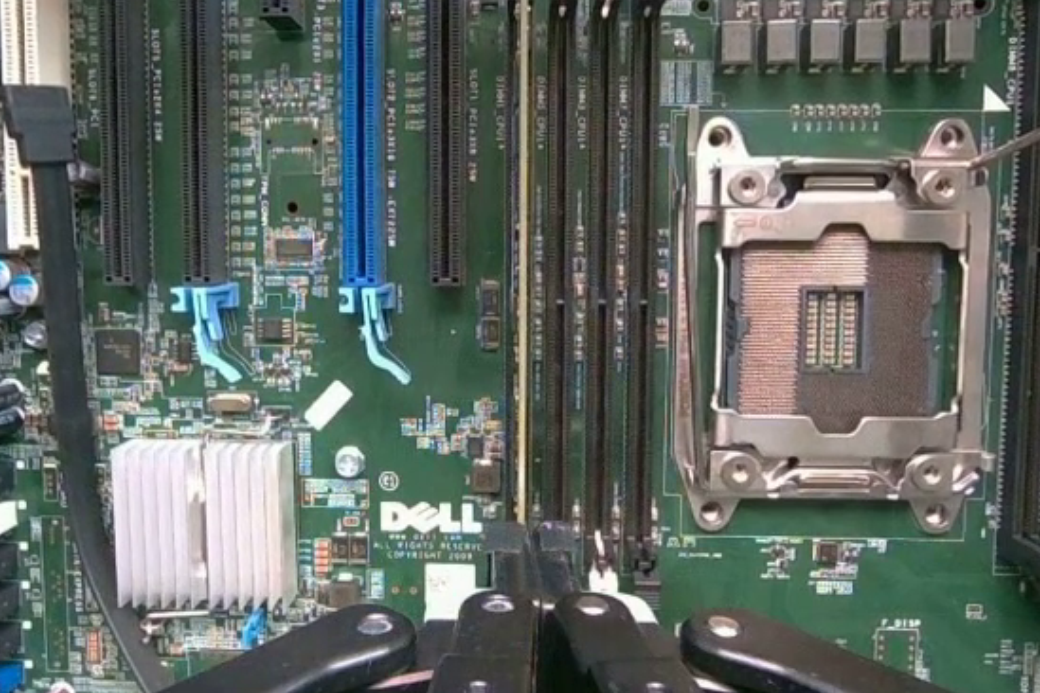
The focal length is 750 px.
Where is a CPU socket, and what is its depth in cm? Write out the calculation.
Position in the image: (847, 266)
Endpoints: (832, 498), (834, 159)
Size in the image = √((834 - 832)² + (498 - 159)²) = 339 px
True size ≈ 8.4 cm
Depth = focal length × true size / size in the image = 750 × 8.4 / 339 = 18.6 cm
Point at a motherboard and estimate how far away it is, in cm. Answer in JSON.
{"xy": [734, 71], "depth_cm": 18.4}
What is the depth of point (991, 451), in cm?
18.7
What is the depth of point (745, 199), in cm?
18.0
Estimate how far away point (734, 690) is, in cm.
9.4
